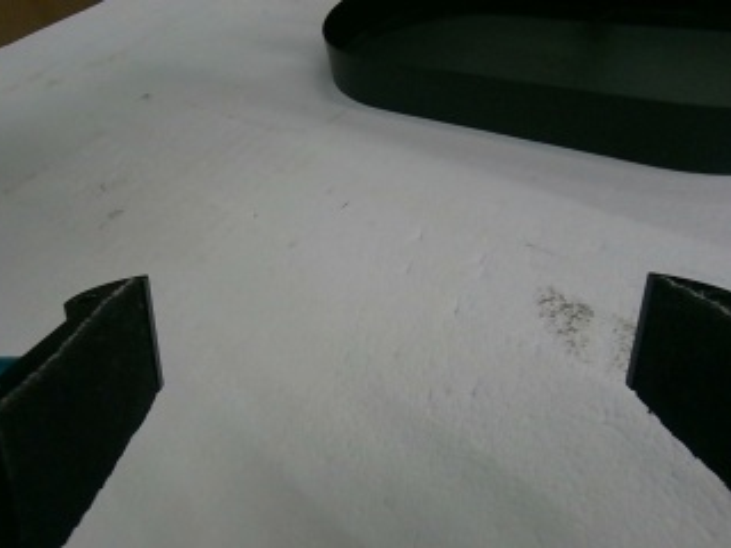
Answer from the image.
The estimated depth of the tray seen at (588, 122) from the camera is 221 millimetres.
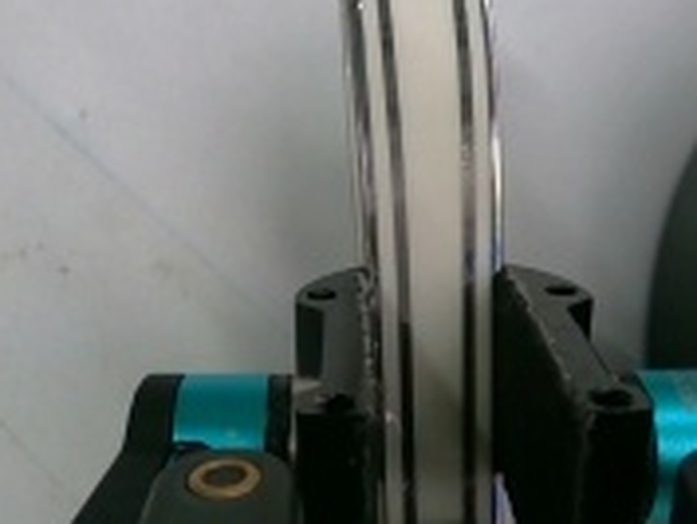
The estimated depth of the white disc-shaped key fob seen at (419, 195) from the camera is 87 millimetres.
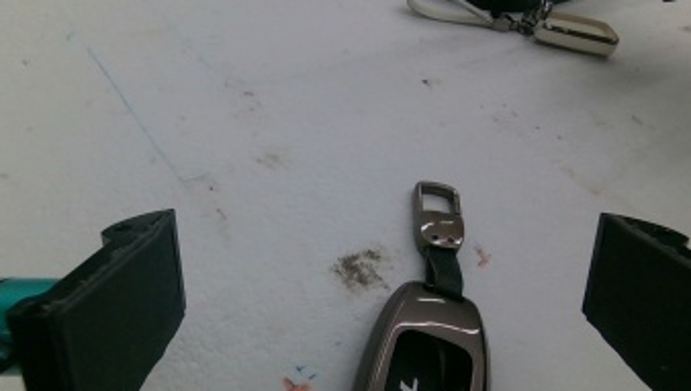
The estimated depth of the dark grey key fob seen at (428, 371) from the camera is 147 millimetres.
